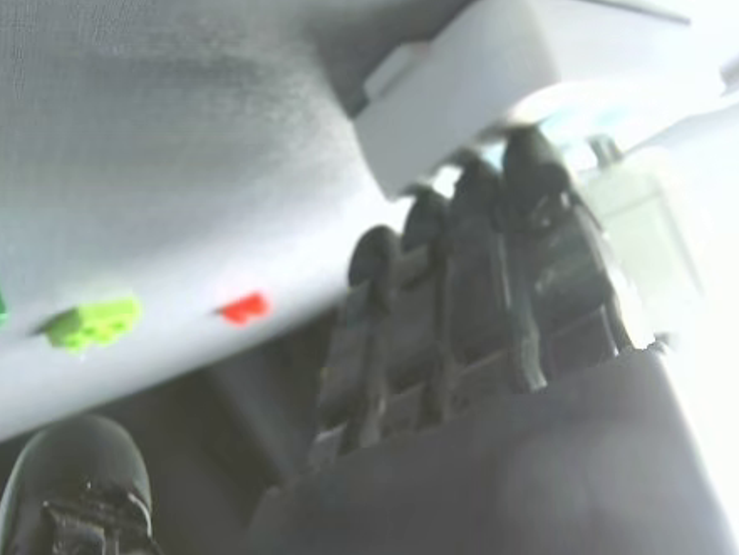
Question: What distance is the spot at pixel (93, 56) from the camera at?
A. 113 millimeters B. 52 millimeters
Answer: A

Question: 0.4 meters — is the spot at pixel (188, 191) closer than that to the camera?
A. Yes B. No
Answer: A

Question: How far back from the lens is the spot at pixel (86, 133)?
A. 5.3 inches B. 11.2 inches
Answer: A

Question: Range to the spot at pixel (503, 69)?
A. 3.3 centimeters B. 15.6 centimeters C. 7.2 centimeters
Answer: B

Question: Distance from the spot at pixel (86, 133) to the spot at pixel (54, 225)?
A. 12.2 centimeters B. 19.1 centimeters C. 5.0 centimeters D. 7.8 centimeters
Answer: C

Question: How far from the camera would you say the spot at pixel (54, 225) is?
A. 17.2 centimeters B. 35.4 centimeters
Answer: A

